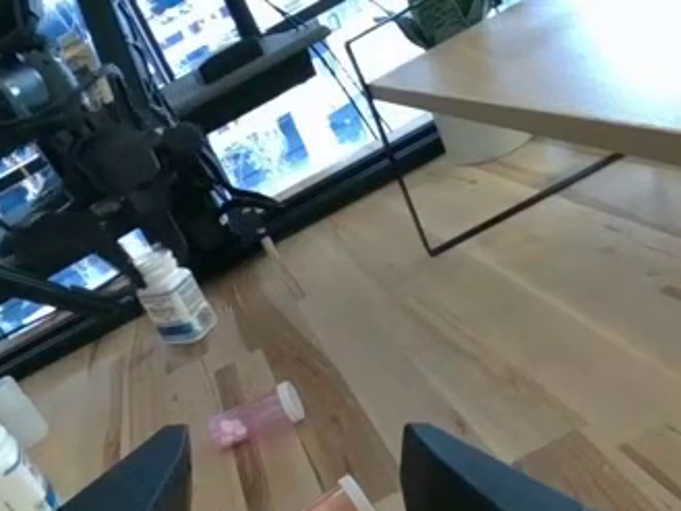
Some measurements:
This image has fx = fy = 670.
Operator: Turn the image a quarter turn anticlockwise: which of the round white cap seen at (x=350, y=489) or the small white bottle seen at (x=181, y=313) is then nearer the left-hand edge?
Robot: The small white bottle
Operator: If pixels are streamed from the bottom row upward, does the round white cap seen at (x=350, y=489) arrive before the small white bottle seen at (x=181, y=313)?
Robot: Yes
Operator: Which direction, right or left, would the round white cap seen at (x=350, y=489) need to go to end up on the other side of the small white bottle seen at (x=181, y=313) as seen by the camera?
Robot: Left
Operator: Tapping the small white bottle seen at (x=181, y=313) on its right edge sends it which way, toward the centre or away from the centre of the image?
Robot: Away from the centre
